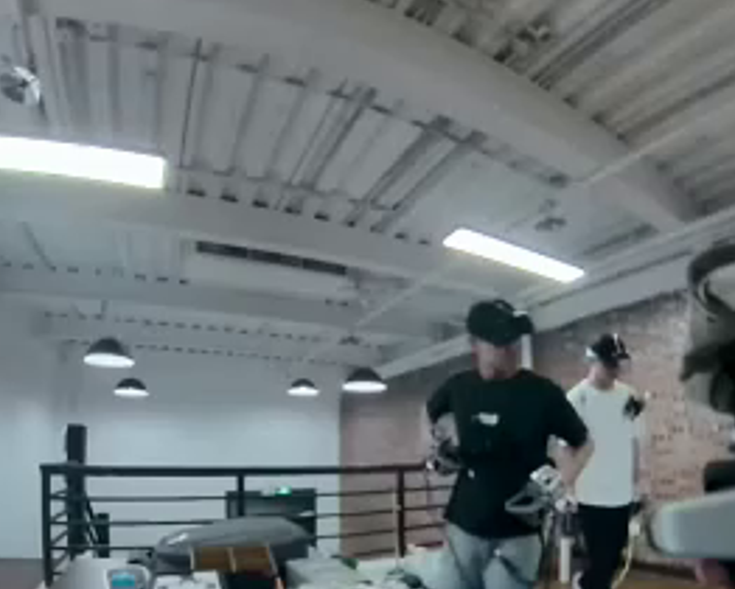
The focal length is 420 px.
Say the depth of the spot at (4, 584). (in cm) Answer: I'd estimate 217.0 cm.
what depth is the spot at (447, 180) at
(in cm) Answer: Its depth is about 311.0 cm.
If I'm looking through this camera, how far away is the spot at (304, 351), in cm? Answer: The depth is 576.3 cm.
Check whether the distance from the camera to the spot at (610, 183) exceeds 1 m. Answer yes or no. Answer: yes
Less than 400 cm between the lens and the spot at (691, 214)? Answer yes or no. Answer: yes
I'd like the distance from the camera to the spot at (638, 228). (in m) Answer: Estimated at 3.415 m.
